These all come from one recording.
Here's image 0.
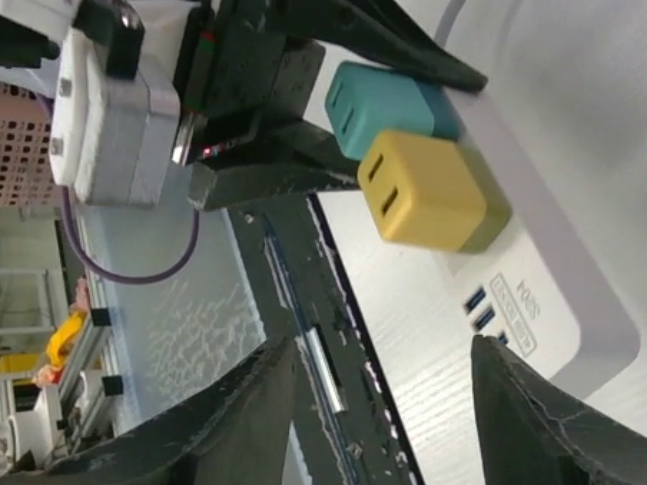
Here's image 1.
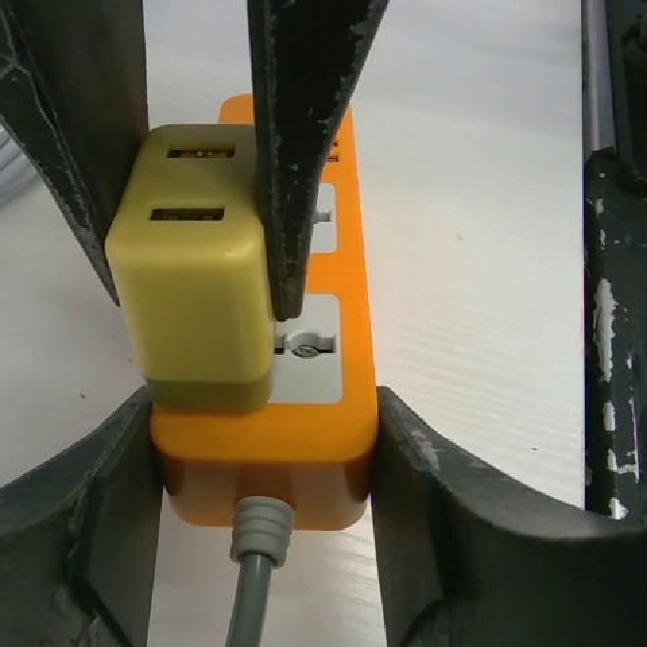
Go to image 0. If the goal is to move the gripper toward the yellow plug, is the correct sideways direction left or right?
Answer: Right.
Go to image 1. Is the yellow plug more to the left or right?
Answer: Left.
